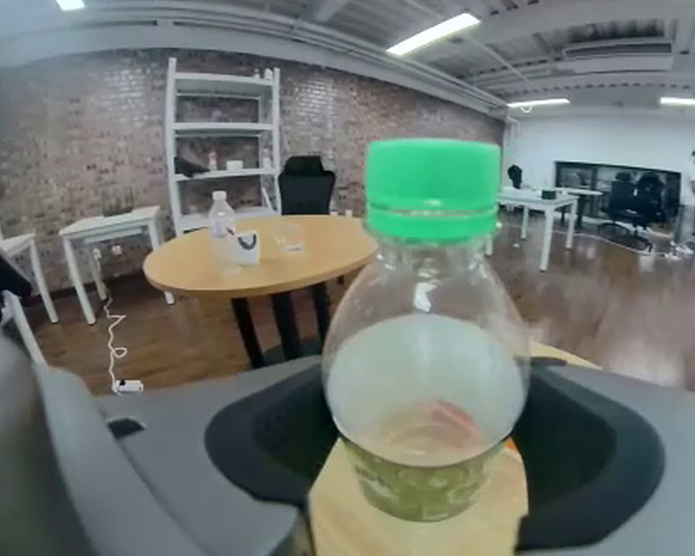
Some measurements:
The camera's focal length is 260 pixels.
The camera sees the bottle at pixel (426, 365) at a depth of 0.06 meters.
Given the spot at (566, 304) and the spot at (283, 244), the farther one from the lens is the spot at (566, 304).
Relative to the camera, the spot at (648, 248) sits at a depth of 2.15 meters.
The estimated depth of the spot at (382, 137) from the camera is 3.52 meters.
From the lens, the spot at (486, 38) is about 1.89 meters away.
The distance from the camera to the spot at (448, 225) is 0.05 meters.
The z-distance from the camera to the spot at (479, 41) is 1.97 meters.
